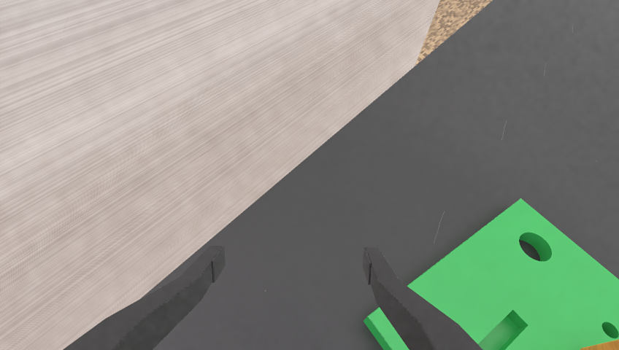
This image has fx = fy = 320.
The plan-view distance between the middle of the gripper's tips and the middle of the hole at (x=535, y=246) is 21.4 centimetres.
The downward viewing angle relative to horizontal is 53°.
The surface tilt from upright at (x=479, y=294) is 90°.
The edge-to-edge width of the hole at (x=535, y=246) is 2.7 centimetres.
